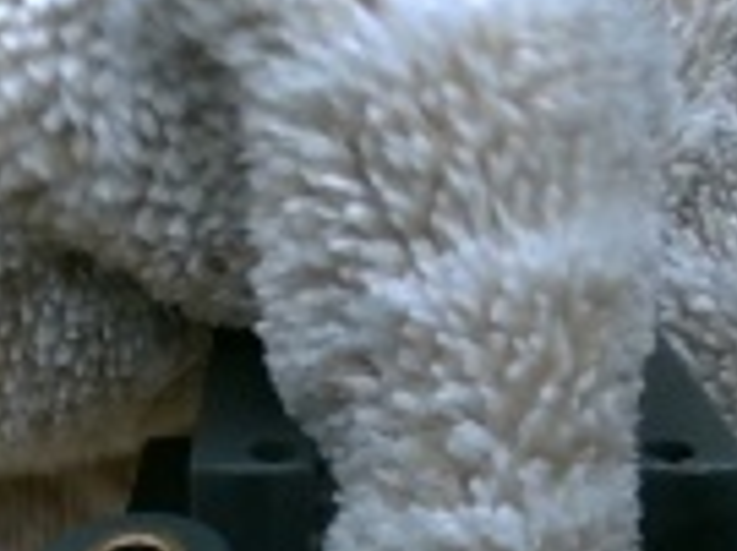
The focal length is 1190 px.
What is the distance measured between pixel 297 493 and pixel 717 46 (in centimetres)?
6.1

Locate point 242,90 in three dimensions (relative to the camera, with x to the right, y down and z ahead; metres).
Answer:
(-0.009, -0.013, 0.084)

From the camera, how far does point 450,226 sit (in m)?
0.079

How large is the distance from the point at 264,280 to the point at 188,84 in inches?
0.59

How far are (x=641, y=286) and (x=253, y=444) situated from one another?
0.095 feet

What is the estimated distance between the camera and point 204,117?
0.282 ft

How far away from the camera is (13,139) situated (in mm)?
86

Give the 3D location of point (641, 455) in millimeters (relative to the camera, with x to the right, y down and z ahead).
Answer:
(19, 13, 82)

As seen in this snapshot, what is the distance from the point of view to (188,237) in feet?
0.290

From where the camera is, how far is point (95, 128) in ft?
0.280

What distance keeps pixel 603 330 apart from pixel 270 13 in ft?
0.100

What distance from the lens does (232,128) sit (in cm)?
8.6

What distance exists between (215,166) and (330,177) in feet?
0.034

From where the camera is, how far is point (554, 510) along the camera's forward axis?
0.075 meters

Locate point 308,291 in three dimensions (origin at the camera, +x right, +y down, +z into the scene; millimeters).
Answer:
(-4, 1, 82)

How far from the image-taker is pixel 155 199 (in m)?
0.087

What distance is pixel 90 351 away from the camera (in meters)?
0.096
